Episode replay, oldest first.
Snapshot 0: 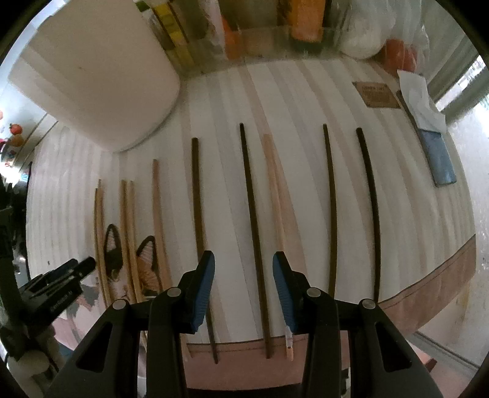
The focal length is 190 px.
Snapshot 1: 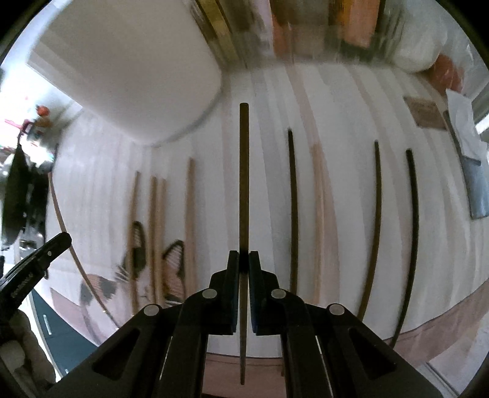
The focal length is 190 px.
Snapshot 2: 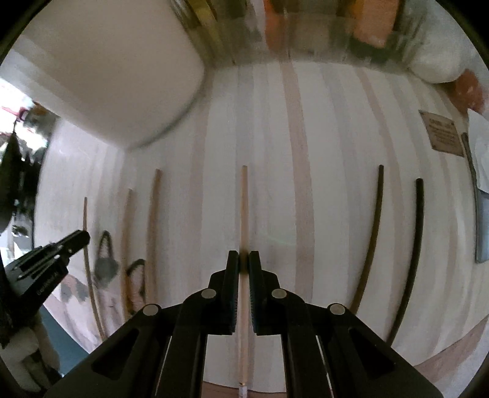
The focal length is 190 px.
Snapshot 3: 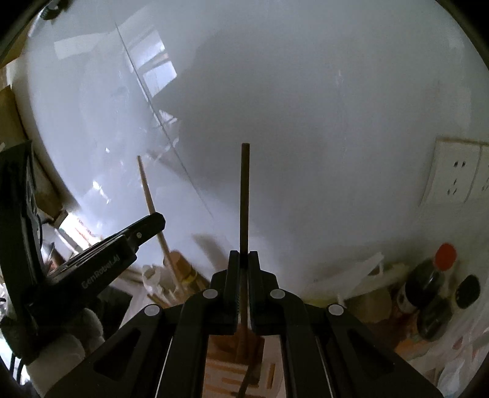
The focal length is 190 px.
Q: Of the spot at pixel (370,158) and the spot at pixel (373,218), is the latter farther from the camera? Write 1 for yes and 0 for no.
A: 1
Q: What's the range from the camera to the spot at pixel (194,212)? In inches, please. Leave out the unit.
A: 9.9
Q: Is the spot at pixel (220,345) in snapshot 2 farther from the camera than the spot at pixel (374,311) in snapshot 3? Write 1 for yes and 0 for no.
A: 0
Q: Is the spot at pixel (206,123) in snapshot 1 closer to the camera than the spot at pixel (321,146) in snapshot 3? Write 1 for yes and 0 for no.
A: 0
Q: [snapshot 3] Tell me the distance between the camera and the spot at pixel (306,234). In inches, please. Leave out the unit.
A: 8.9
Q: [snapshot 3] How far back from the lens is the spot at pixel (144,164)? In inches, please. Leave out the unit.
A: 8.5
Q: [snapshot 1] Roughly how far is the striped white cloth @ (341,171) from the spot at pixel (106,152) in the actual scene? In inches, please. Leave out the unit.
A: 14.3
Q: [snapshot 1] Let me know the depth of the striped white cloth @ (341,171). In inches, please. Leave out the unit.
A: 6.7
